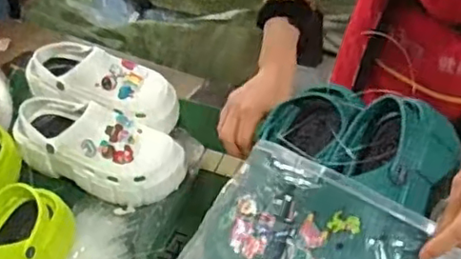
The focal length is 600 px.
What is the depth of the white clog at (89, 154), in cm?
89.0
